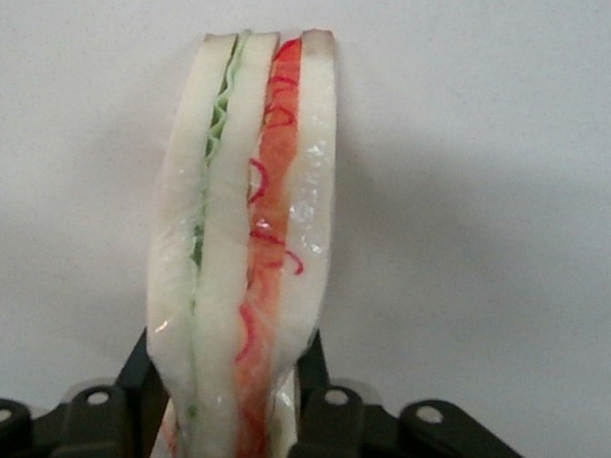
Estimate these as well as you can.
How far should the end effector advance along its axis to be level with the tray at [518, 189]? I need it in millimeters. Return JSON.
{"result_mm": 42}
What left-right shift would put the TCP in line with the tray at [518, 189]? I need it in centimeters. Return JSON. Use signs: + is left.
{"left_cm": -10.4}
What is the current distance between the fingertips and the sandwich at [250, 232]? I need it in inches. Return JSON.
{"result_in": 1.9}
